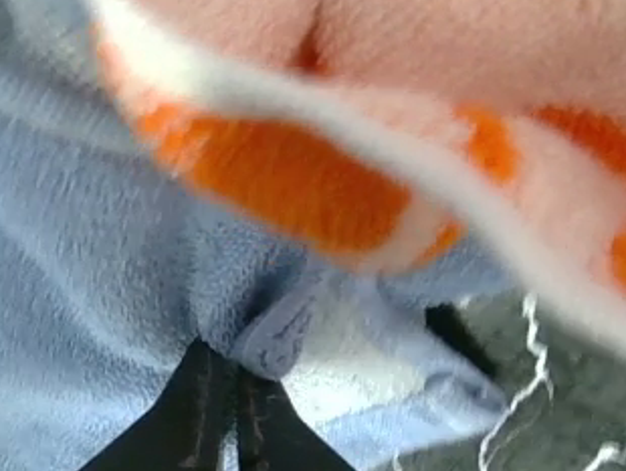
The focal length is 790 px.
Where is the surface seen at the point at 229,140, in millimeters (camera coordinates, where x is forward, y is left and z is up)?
(80, 9, 10)

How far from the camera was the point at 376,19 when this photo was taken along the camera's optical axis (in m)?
0.107

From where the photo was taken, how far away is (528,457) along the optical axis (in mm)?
163

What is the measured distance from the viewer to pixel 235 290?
126 millimetres

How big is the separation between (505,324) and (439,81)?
5.8 cm

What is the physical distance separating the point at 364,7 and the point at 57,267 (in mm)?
64

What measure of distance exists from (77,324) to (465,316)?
7.0cm

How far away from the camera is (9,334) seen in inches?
5.32

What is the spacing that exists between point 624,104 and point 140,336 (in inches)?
3.19

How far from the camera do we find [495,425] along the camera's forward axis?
16.1 cm

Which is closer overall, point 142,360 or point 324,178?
point 324,178

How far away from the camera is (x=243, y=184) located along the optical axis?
8.3cm

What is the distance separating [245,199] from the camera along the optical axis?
0.275 feet

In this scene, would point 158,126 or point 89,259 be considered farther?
point 89,259

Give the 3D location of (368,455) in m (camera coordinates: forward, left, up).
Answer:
(0.092, -0.006, -0.026)

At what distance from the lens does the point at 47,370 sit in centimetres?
13.8

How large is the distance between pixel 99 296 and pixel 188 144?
0.183ft

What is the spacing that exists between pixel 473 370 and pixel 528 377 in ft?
0.036

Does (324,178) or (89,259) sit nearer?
(324,178)

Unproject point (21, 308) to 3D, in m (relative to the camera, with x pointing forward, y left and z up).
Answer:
(0.132, 0.051, -0.013)

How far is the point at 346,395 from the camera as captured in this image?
0.147m
